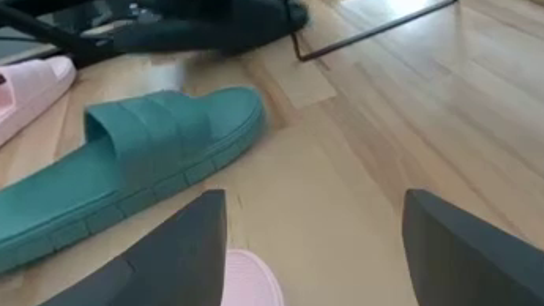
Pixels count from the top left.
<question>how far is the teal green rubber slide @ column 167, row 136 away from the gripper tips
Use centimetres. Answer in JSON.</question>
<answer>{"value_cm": 28.1}</answer>
